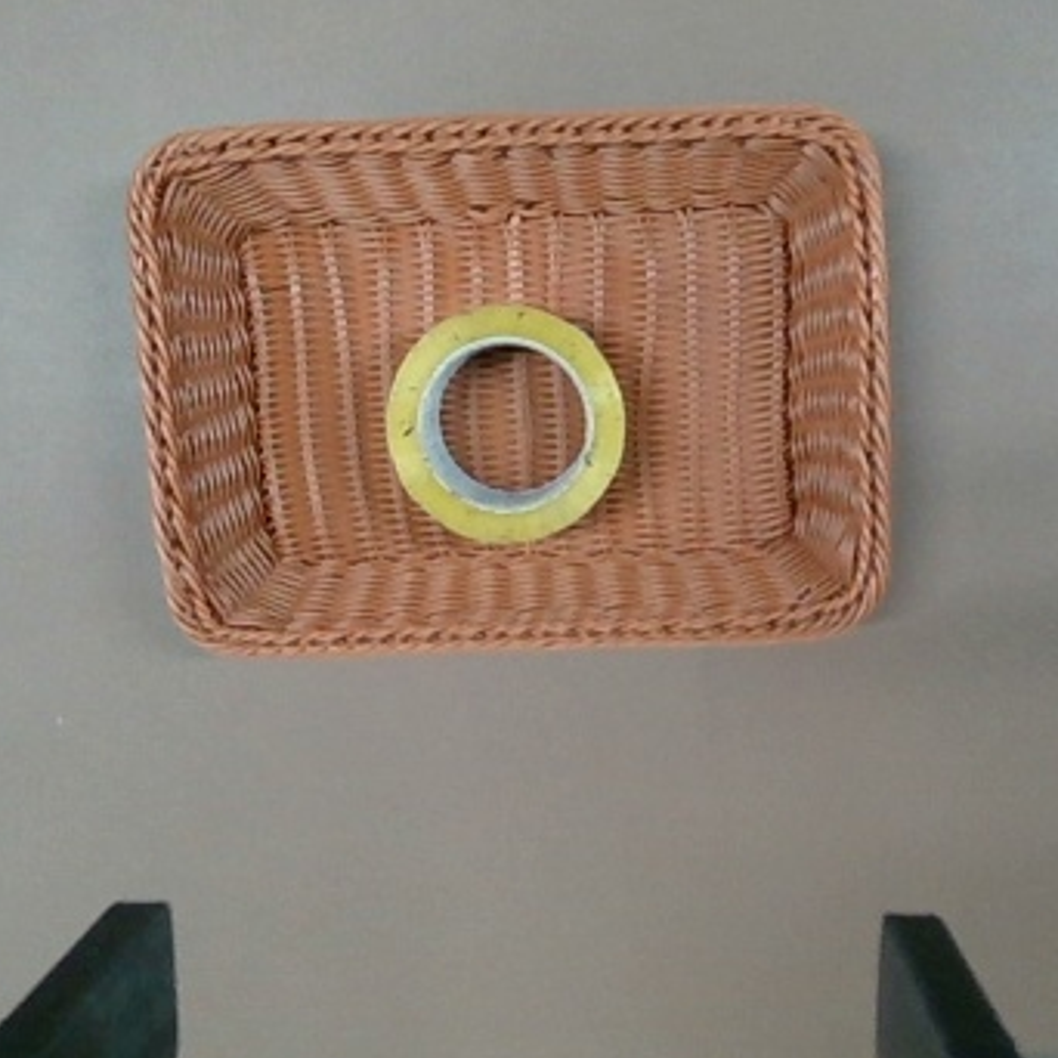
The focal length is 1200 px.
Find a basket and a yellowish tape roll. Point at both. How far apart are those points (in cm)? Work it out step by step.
Basket: pixel (706, 242), depth ≈ 60.3 cm
Yellowish tape roll: pixel (493, 515), depth ≈ 57.0 cm
Offset in the image plane ≈ 17.2 cm
Depth offset = 60.3 - 57.0 = 3.3 cm
Distance = sqrt(offset in the image plane^2 + depth offset^2) = sqrt(17.2^2 + 3.3^2) = 17.5 cm
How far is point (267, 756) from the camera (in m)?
0.647
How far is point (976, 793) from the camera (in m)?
0.648
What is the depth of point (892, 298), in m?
0.613
